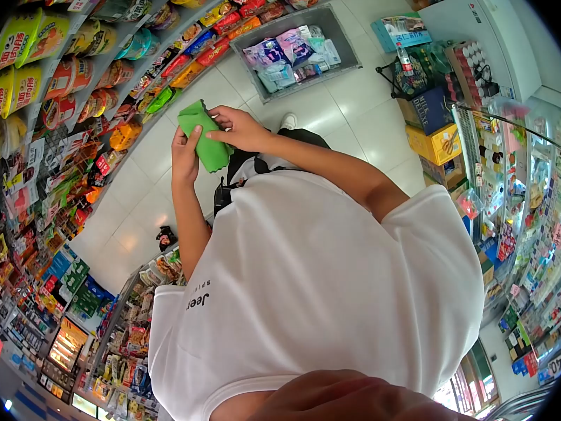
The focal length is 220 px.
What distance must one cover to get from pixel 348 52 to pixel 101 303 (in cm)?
378.6

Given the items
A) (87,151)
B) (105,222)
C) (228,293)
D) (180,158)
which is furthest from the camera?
(105,222)

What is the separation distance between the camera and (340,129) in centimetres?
136.9

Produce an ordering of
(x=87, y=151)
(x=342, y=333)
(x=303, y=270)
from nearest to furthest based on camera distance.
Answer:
(x=342, y=333) → (x=303, y=270) → (x=87, y=151)

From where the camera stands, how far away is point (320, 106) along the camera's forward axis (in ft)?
4.318

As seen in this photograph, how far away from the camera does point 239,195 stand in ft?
1.246

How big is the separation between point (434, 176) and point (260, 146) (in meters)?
1.521

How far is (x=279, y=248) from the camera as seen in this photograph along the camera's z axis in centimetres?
24.1

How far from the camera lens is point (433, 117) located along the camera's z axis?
3.144 feet

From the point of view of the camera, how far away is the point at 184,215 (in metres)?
0.427

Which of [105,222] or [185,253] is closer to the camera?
[185,253]

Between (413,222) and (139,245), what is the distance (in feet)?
7.766

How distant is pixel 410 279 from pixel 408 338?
54mm

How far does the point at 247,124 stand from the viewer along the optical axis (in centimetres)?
38.1

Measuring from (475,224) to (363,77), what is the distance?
64.35 inches

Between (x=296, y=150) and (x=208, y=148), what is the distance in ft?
0.602

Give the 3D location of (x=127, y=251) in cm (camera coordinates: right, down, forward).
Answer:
(-168.8, 45.1, 191.7)

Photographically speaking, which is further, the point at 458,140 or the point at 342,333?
the point at 458,140

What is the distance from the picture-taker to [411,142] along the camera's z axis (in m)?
1.346

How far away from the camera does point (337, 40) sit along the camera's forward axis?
0.907m

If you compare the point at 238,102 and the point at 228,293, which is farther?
the point at 238,102

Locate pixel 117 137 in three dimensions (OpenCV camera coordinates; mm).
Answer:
(-1064, -487, 1051)

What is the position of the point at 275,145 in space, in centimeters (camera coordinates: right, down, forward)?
(-0.8, -11.7, 37.8)
